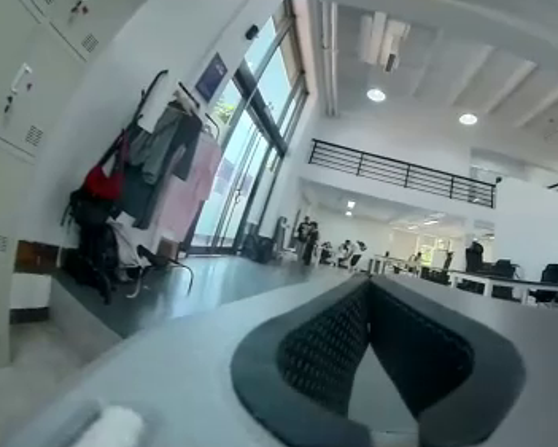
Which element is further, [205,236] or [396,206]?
[396,206]

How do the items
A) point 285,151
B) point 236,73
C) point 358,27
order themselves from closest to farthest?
1. point 236,73
2. point 358,27
3. point 285,151

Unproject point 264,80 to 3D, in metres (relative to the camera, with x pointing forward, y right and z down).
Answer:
(3.711, -0.370, -2.362)

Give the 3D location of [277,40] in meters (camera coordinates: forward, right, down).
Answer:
(3.392, -0.228, -2.999)

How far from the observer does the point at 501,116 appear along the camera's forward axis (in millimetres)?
4713

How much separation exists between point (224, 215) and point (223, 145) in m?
1.243

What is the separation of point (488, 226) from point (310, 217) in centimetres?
514.7

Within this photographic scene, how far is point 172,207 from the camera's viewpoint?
6.631ft

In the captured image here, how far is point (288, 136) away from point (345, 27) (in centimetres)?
287.4

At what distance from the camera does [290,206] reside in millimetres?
6564

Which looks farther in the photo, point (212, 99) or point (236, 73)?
point (236, 73)

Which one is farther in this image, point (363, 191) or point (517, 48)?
point (363, 191)

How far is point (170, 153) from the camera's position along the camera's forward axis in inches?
67.73

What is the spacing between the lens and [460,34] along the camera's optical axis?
967 millimetres

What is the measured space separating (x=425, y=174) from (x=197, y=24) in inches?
241.79

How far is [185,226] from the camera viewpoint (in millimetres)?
2277

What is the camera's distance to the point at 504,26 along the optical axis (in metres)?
0.720

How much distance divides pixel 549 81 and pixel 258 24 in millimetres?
6797

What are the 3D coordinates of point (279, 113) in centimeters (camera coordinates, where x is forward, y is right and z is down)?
(481.7, -9.5, -226.9)

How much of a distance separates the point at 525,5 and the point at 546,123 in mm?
7126

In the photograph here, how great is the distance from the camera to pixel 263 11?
230.4 cm

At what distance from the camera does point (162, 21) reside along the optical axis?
4.680 feet

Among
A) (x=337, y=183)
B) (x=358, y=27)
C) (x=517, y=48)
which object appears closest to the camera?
(x=517, y=48)
